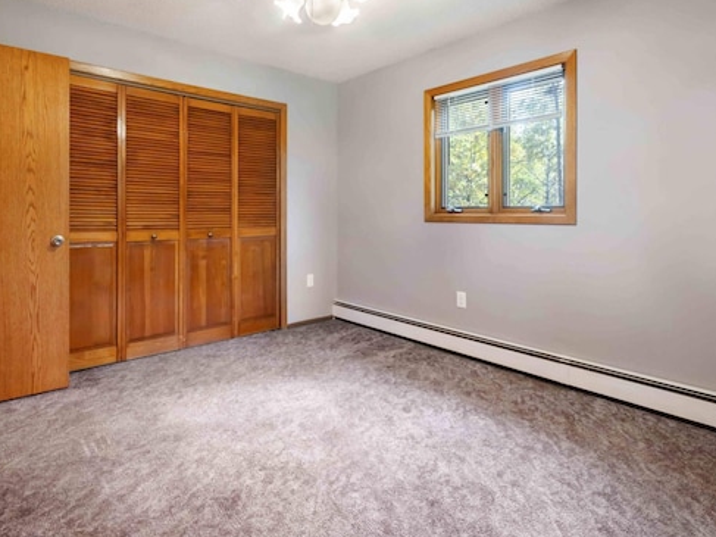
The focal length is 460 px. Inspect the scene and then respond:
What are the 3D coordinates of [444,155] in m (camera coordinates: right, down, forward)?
(0.68, -0.91, 3.81)

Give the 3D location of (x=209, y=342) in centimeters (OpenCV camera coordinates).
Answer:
(-123, 61, 372)

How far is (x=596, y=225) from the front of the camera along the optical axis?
2902 millimetres

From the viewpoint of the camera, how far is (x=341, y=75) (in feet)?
14.2

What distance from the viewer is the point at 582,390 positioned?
2.92 meters

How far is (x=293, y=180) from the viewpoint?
168 inches

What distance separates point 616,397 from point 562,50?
210 cm

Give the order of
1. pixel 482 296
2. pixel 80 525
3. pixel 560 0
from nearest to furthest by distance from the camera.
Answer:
1. pixel 80 525
2. pixel 560 0
3. pixel 482 296

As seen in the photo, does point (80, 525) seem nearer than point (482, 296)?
Yes

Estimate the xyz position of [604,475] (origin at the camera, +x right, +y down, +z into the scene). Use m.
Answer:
(0.98, 0.84, 1.97)

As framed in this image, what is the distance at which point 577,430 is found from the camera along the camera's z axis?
2389 mm

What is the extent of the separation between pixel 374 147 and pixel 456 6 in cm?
148

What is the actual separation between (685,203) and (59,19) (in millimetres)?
3833

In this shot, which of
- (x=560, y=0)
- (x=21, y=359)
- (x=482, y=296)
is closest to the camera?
(x=21, y=359)

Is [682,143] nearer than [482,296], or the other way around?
[682,143]

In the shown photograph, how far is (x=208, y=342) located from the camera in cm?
371

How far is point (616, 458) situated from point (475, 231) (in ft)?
5.93

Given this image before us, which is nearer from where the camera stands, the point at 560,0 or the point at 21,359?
the point at 21,359

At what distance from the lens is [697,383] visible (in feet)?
8.41

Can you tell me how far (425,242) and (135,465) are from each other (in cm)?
269

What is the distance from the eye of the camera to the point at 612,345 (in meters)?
2.85

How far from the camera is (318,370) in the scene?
3176 millimetres

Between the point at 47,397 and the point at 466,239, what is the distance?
9.75 feet
